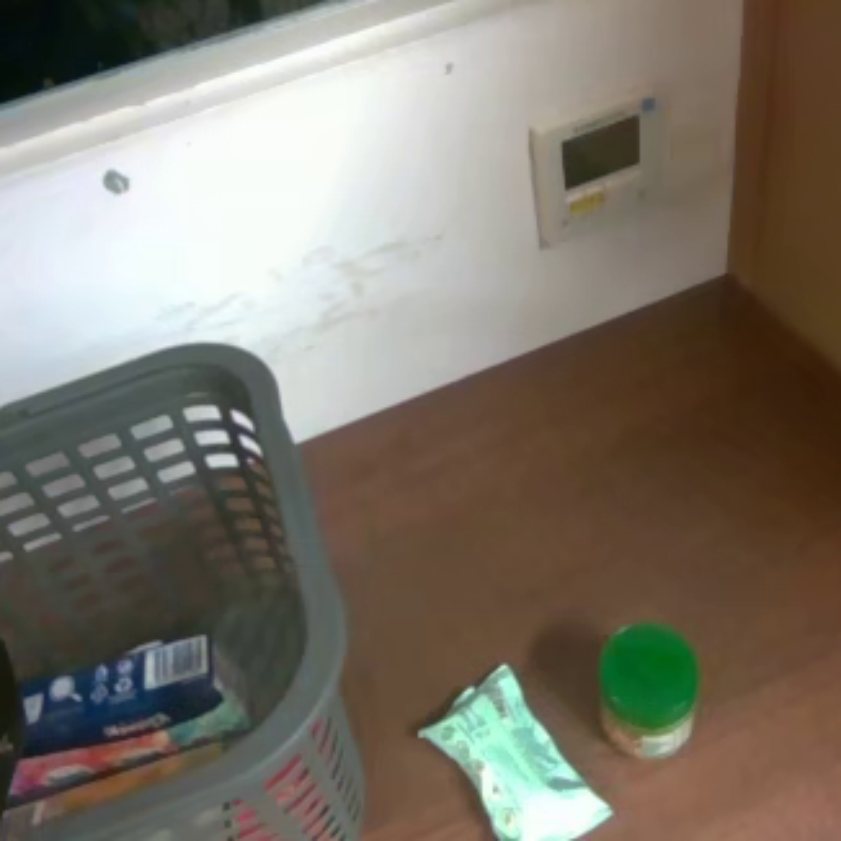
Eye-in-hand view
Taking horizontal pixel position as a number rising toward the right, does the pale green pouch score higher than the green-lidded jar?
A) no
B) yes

A) no

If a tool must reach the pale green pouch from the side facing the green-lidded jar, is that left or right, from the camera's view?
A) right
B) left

A) right

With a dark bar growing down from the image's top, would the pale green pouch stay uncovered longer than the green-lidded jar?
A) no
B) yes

B) yes

